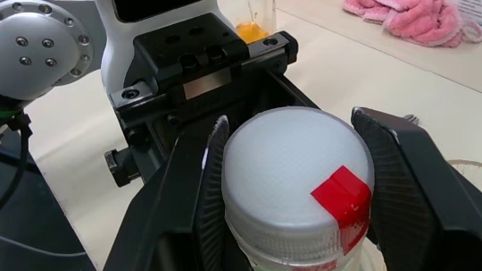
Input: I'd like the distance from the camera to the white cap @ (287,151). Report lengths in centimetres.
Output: 8.3 cm
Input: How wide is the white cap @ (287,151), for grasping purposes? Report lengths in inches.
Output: 1.3 in
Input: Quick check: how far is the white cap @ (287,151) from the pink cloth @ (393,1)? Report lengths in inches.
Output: 18.8 in
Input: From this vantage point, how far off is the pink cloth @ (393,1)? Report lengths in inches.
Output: 19.6 in
